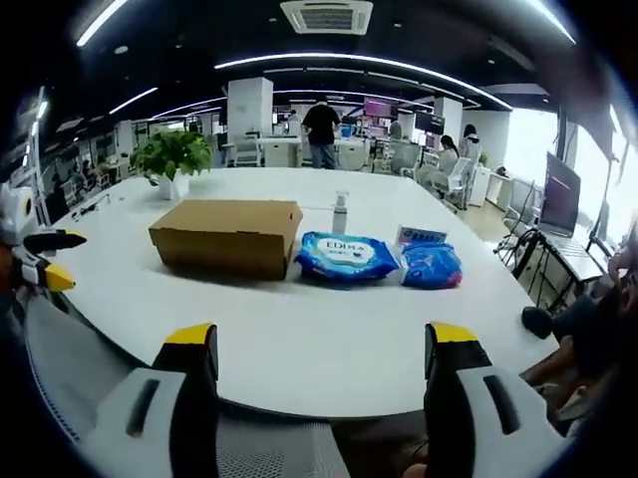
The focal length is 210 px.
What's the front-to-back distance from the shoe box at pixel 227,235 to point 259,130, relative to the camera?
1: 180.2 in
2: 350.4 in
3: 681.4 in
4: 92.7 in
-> 1
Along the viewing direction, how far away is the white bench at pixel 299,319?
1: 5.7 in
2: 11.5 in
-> 2
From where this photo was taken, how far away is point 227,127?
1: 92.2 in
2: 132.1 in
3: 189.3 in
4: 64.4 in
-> 3
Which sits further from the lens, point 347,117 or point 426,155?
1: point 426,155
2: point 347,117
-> 2
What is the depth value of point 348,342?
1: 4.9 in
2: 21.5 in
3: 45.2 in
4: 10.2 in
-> 4
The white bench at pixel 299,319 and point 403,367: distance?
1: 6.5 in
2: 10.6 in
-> 1
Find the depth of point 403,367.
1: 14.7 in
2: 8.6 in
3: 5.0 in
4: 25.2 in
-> 2
